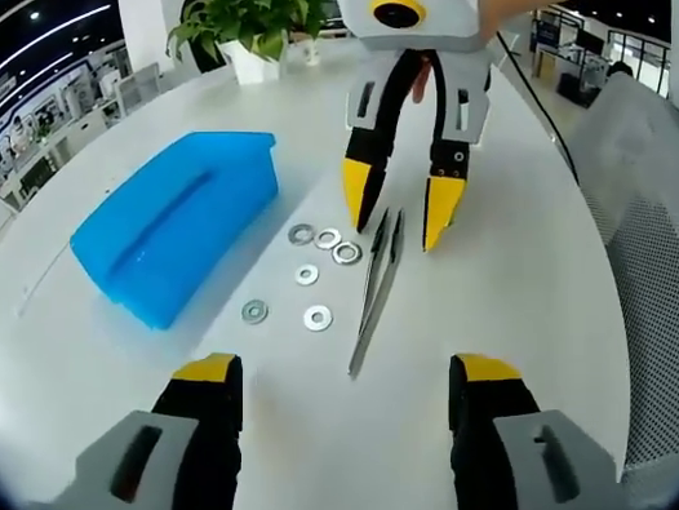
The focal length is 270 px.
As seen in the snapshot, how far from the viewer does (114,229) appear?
180 mm

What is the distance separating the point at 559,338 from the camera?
4.68 inches

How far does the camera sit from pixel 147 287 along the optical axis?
0.413 feet

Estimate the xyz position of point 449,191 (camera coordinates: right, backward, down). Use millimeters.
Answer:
(63, -143, -35)

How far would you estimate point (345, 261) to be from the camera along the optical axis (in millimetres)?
175

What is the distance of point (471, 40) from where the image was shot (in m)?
0.099

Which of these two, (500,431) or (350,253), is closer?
(500,431)

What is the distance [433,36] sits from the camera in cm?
10.5

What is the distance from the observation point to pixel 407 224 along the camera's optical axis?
0.633 ft

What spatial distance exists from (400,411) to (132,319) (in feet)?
0.609

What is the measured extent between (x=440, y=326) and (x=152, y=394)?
174 mm

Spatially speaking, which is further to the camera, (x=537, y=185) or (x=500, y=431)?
(x=537, y=185)

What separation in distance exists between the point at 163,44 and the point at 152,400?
128.24 inches

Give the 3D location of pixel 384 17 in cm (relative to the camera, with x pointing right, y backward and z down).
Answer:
(2.1, -9.3, -11.4)

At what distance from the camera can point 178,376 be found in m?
0.081

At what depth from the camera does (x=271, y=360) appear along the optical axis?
0.135 meters

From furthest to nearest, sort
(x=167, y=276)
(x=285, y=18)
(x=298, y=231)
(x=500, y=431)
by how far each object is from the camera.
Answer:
(x=285, y=18) > (x=298, y=231) > (x=167, y=276) > (x=500, y=431)

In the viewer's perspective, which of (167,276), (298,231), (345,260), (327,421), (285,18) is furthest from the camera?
(285,18)

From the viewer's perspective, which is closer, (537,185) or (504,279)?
(504,279)

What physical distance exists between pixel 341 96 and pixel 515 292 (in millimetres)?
400

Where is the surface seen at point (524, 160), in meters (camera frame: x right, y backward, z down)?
(0.210, -0.242, -0.103)

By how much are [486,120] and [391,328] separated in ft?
1.109

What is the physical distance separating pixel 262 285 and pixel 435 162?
12.9 centimetres
